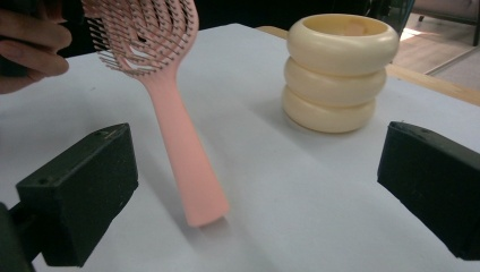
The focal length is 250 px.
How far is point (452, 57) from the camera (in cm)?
221.9
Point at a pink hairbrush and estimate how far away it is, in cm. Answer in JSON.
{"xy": [144, 31], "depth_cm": 16.8}
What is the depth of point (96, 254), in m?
0.17
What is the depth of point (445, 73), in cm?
197.1
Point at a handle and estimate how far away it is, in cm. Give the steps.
Position in the image: (204, 200)
Edge pixels: (166, 81), (210, 221)
Size in pixels = √((210 - 166)² + (221 - 81)²) = 147 px
Actual size ≈ 10.1 cm
Distance from the camera = focal length · actual size / size in pixels = 250 · 10.1 / 147 = 17.2 cm
